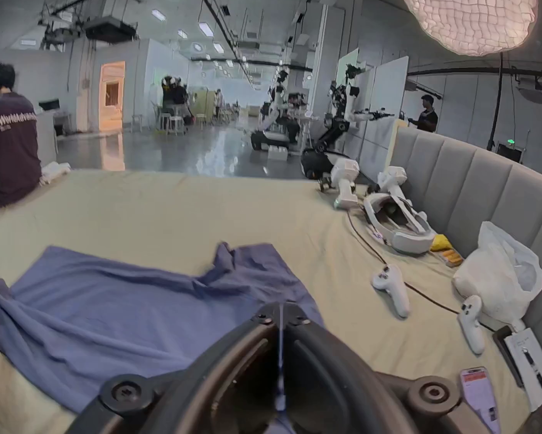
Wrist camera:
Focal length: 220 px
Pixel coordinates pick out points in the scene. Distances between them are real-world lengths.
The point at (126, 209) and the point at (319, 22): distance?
270.4 in
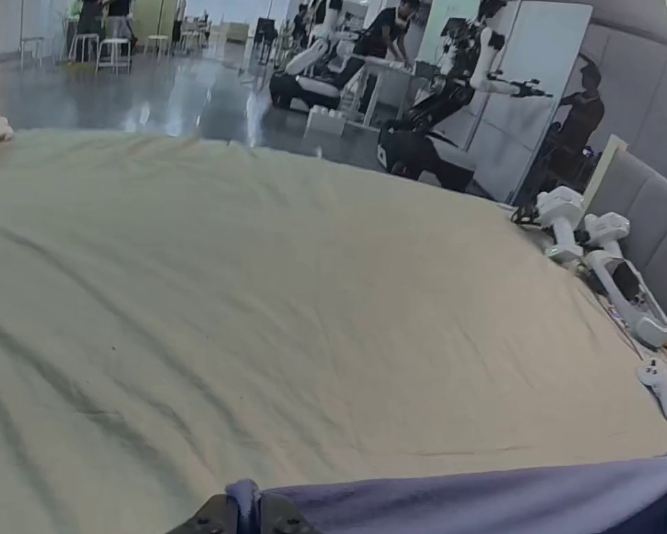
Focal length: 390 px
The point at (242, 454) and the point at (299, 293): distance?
8.8 in
